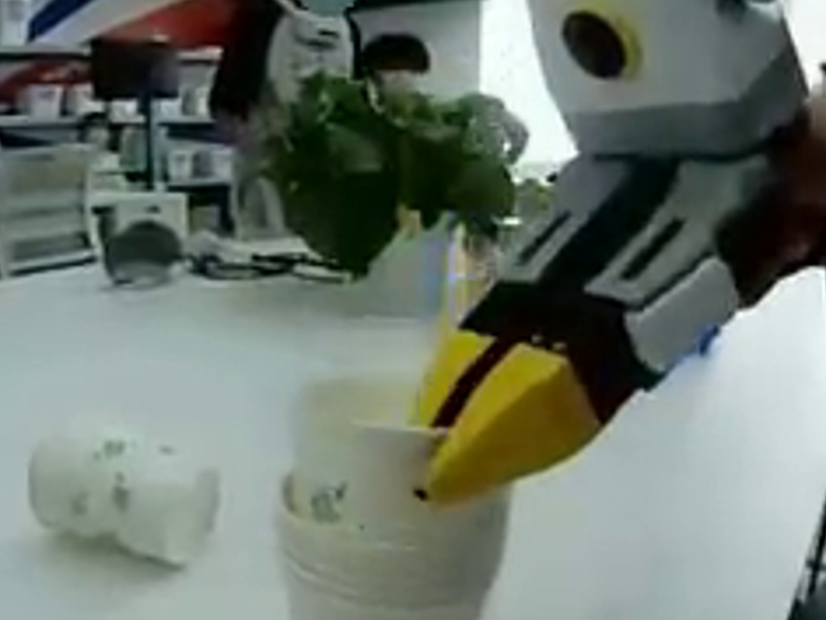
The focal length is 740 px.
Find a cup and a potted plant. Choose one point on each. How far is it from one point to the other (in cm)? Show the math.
Cup: at (117, 485), depth: about 35.5 cm
Potted plant: at (365, 166), depth: about 82.5 cm
Difference in the image plane: about 33.1 cm
Depth difference = 82.5 - 35.5 = 47.0 cm
Total distance = sqrt(difference in the image plane^2 + depth difference^2) = sqrt(33.1^2 + 47.0^2) = 57.5 cm
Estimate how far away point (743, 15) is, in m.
0.170
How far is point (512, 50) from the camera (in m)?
5.749
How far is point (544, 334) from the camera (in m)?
0.195
